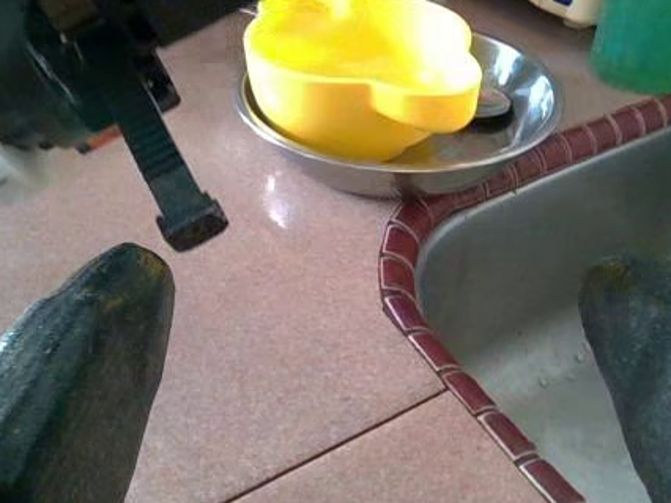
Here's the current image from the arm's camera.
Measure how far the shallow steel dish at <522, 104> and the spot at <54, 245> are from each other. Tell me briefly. My estimate is 243 mm.
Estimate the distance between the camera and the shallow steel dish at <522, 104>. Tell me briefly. That's 336 mm.
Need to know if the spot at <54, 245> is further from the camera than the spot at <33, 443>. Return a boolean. True
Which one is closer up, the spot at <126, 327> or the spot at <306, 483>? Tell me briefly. The nearer one is the spot at <126, 327>.
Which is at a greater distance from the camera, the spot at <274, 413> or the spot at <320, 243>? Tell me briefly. Farther: the spot at <320, 243>
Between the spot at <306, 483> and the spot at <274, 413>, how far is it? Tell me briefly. My estimate is 27 mm.
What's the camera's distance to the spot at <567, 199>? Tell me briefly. Estimated at 352 mm.
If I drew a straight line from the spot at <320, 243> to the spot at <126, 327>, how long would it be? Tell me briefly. Around 197 mm, point to point.
